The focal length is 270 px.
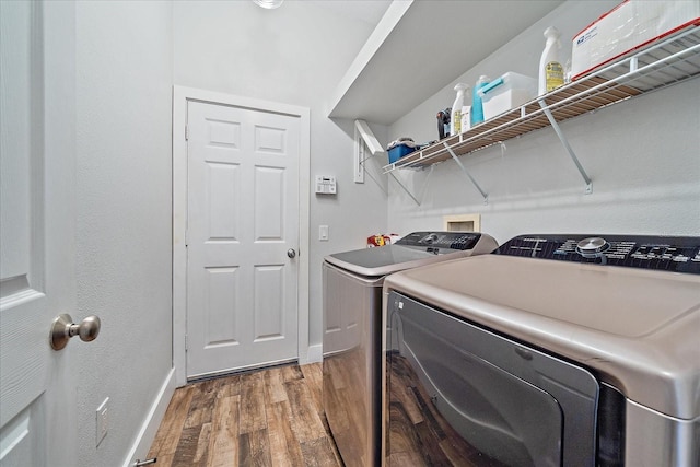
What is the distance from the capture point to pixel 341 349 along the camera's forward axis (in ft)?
4.13

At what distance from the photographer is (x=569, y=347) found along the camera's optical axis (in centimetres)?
42

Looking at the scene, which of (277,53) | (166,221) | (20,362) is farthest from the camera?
(277,53)

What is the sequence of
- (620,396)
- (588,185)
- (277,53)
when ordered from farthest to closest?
(277,53) > (588,185) > (620,396)

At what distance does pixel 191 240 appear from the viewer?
2033 mm

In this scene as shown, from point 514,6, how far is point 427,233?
1142 mm

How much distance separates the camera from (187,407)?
5.69ft

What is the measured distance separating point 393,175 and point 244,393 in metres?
2.02

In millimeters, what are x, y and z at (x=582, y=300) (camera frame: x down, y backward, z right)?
(134, -548, 466)

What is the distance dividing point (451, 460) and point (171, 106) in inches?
96.8

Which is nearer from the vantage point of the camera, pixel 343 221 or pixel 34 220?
pixel 34 220

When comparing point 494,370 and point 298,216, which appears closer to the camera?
point 494,370

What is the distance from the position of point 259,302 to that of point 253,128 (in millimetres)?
1392

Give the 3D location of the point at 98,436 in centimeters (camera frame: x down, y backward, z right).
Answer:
(72, -97, -89)

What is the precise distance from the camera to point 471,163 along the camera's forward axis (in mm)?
1624

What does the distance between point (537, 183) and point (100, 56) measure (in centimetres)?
185

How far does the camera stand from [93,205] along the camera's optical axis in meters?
0.96

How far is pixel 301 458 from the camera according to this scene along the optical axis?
1.34 meters

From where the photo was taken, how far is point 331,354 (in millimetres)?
1401

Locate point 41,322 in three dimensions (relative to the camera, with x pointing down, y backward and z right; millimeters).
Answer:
(160, -494, -559)

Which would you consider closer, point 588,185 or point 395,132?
point 588,185

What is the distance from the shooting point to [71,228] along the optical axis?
597mm

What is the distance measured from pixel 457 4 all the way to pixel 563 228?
3.42 ft
